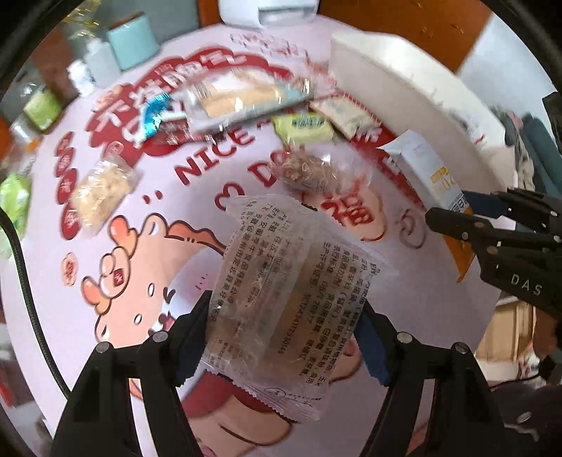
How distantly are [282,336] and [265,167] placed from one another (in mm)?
168

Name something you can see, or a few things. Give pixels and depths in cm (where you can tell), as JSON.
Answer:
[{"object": "clear-wrapped pastry packet", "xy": [288, 281]}, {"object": "nut cluster packet", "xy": [316, 169], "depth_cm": 19.8}, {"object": "rice crisp packet", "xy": [102, 186], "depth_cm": 16.5}]

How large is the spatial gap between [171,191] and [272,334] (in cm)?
17.5

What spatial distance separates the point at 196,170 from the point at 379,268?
0.19 m

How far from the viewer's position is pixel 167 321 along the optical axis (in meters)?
0.16

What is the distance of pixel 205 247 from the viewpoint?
0.18 meters

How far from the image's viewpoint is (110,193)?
0.557 feet

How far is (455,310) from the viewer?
7.04 inches

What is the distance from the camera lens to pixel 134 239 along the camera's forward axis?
17.7cm

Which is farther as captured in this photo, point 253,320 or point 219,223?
point 219,223

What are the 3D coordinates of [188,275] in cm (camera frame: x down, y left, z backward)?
(3.2, 7.8, -17.3)

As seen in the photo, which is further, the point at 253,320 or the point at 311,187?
the point at 311,187

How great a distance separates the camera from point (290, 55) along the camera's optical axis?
0.29 meters

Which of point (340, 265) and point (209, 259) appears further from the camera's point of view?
point (209, 259)

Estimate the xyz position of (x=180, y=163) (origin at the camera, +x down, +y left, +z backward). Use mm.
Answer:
(-80, 106, -205)

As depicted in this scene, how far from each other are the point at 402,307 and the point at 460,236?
9.7 centimetres

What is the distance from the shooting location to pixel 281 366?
0.08m

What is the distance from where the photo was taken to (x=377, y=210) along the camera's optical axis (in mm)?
205
